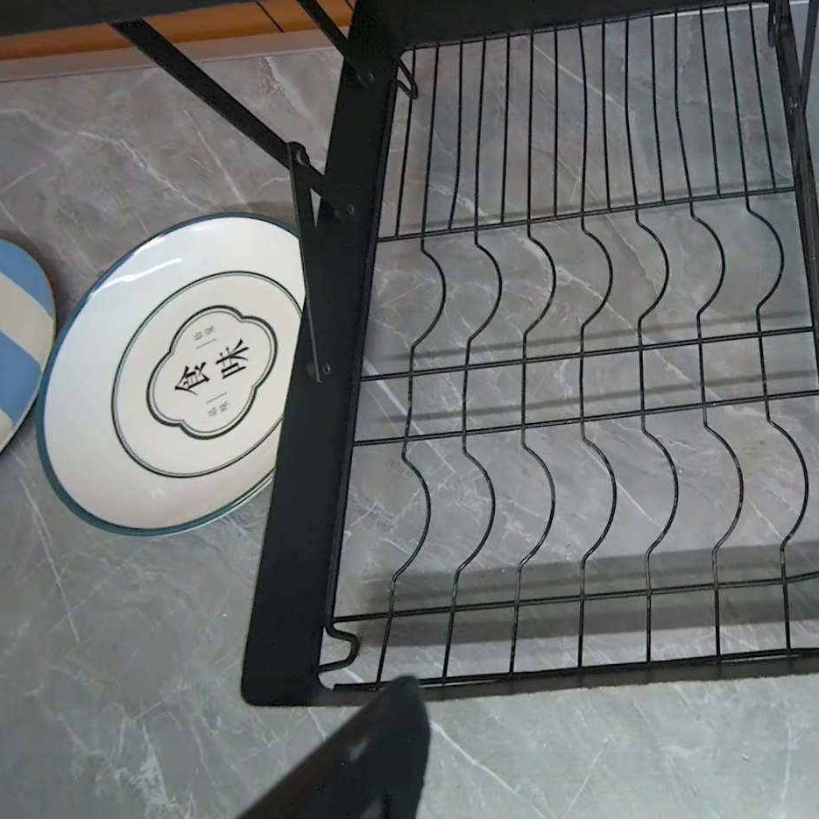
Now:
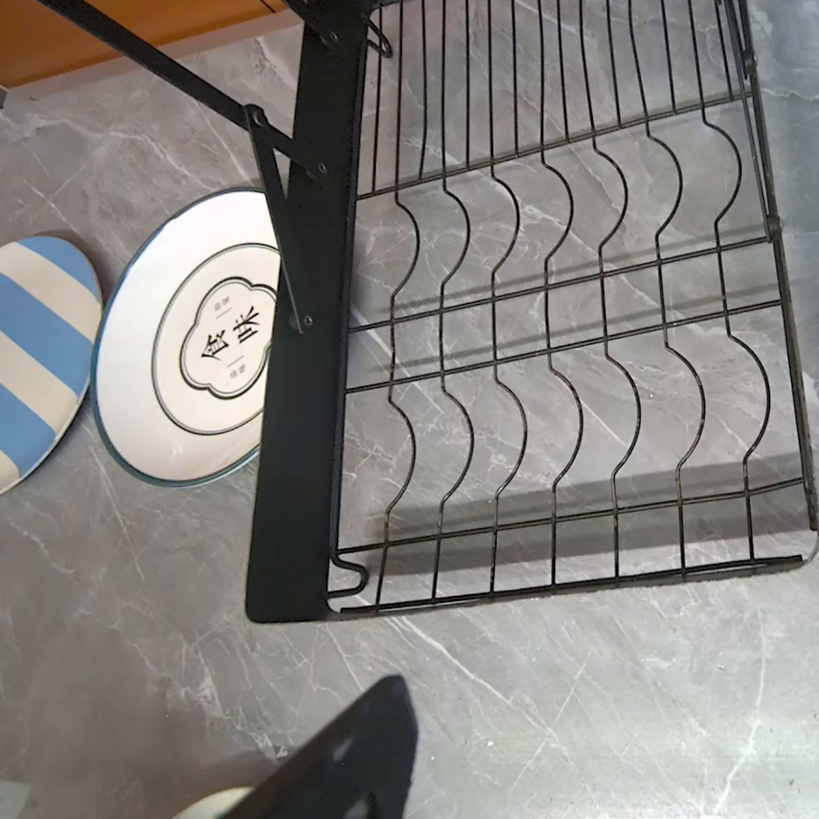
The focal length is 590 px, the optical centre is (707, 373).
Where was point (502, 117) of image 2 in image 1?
[536, 176]
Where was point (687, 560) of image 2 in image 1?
[720, 646]
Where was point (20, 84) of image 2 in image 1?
out of view
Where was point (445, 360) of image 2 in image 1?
[467, 419]
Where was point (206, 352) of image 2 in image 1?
[181, 385]
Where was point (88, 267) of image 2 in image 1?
[41, 277]
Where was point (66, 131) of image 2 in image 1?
[23, 123]
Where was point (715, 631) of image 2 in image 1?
[740, 719]
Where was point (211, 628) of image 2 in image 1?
[161, 699]
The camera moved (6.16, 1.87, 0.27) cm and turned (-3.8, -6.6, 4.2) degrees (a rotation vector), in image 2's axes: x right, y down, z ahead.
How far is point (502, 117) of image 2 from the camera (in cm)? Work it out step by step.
Same point in image 1: (536, 176)
Lens distortion: small, but non-square pixels can throw off triangulation
Depth by eye ≈ 41.4 cm
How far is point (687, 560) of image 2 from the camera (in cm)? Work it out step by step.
Same point in image 1: (720, 646)
Lens distortion: small, but non-square pixels can throw off triangulation
Depth by eye ≈ 32.4 cm
